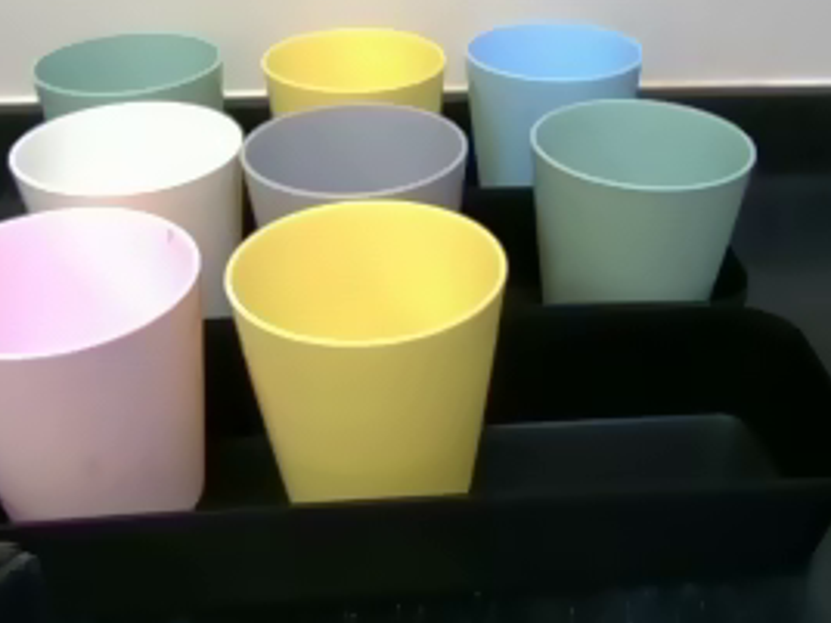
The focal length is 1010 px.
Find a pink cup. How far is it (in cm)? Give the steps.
Location: (48, 305)
Edge pixels: (49, 212), (55, 519)
Size in pixels = √((55 − 49)² + (519 − 212)²) = 307 px
Actual size ≈ 8.7 cm
Distance = focal length × actual size ÷ size in pixels = 1010 × 8.7 ÷ 307 = 28.6 cm
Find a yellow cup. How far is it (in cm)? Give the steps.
Location: (364, 283)
Edge pixels: (367, 203), (367, 497)
Size in pixels = 497 − 203 = 294 px
Actual size ≈ 8.4 cm
Distance = focal length × actual size ÷ size in pixels = 1010 × 8.4 ÷ 294 = 28.9 cm
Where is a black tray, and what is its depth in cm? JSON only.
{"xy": [674, 435], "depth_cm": 34.7}
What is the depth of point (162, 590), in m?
0.270
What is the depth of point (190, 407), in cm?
28.1
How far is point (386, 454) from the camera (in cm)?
25.6
